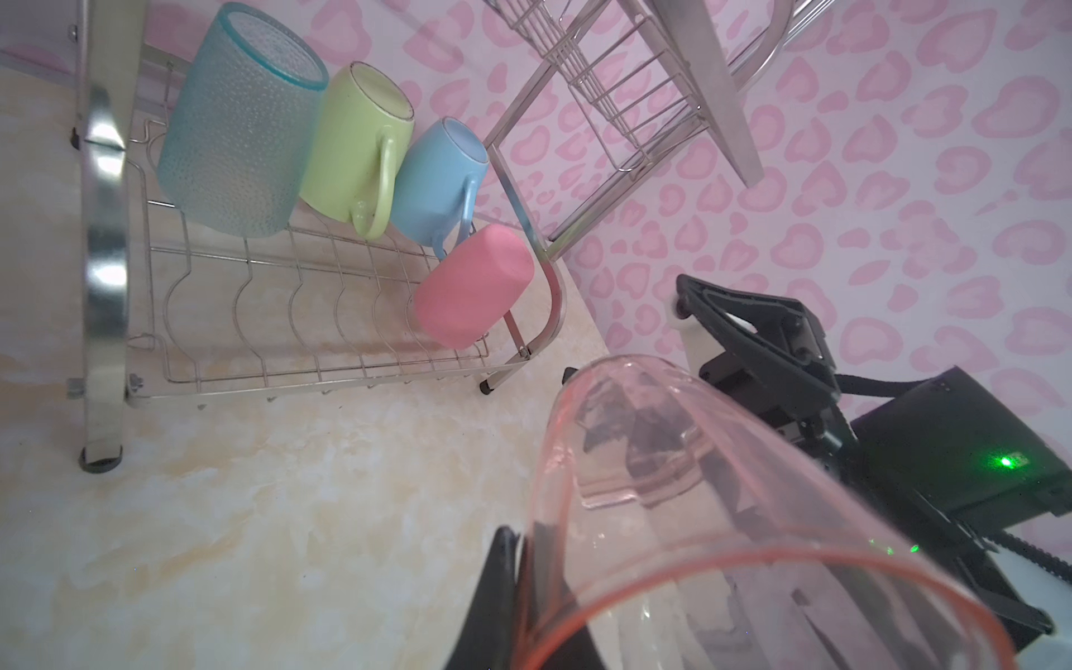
Can you estimate how wide the pink tumbler @ x=478, y=280 actually is? Round it. Use a full sentence. Answer: A grasp on the pink tumbler @ x=478, y=280 requires a jaw opening of about 7 centimeters.
Along its longest axis, how long is the pink tumbler @ x=478, y=280? Round it. Use a full sentence. Answer: Measured end to end, the pink tumbler @ x=478, y=280 is approximately 12 centimeters.
How far back from the lens is the pink tumbler @ x=478, y=280? Round it. Use a full sentence. Answer: The image puts the pink tumbler @ x=478, y=280 at a depth of 32 centimeters.
what depth is the blue mug @ x=444, y=163 at
Round it. Use a full sentence. Answer: In this image, the depth of the blue mug @ x=444, y=163 is roughly 35 centimeters.
